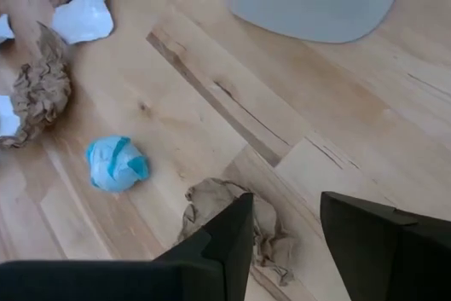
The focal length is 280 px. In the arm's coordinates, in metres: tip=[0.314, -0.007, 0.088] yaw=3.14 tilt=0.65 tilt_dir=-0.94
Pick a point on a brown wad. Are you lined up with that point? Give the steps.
Brown wad: pixel (211, 202)
Going straight down, the gripper lands at: (330, 199)
Error right in the picture: about -0.081 m
Error up in the picture: about -0.002 m
Picture right, in the arm's axes = (cos(yaw), sin(yaw)) = (cos(3.14), sin(3.14)) = (-1.000, 0.002)
Picture up, in the arm's axes = (-sin(yaw), cos(yaw)) = (-0.002, -1.000)
Move = error right * picture right + error up * picture up = -0.081 * (-1.000, 0.002) + (-0.002) * (-0.002, -1.000) = (0.081, 0.002) m
Goal = tip + move = (0.314, -0.007) + (0.081, 0.002) = (0.395, -0.005) m
Distance to move = sqrt(0.081^2 + 0.002^2) = 0.081 m
Lined up (within 0.02 m)? 0.081 >= 0.02, so no
